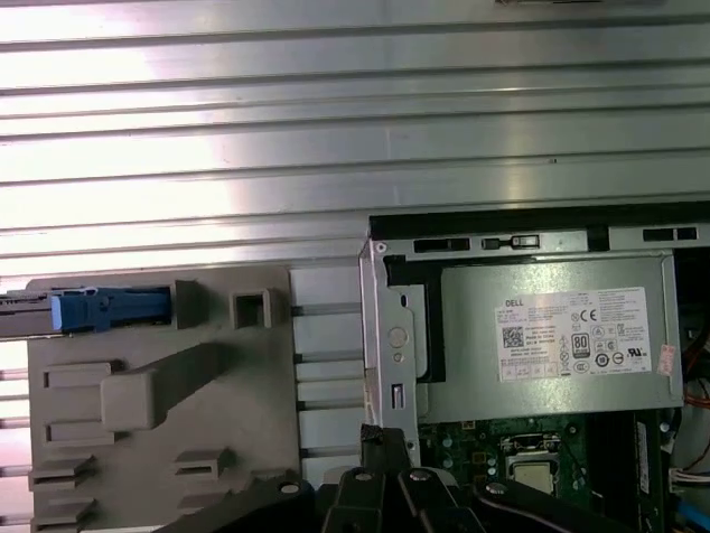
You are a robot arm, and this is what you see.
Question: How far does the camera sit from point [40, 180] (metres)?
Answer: 0.376 m

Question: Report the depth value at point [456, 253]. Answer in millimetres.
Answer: 209 mm

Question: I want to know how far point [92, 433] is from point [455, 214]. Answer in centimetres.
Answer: 33.2 cm

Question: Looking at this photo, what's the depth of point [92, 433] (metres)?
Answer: 0.349 m

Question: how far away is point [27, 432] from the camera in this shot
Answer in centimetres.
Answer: 36.5 cm

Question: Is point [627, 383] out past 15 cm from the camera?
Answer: yes

